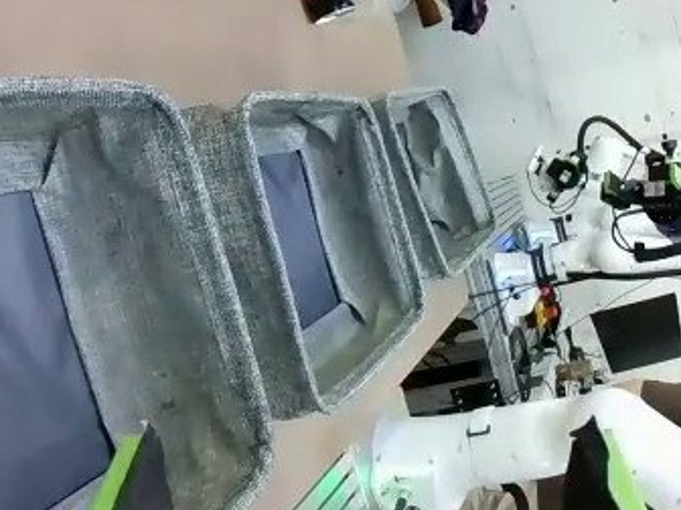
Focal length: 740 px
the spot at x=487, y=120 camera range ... 3.705 metres
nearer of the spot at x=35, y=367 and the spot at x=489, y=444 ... the spot at x=35, y=367
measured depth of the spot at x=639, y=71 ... 3.360 metres
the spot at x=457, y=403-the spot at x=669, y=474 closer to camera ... the spot at x=669, y=474
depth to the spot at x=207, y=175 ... 0.453 metres
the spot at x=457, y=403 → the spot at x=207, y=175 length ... 1.822 metres
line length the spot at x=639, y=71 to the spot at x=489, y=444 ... 2.952 metres
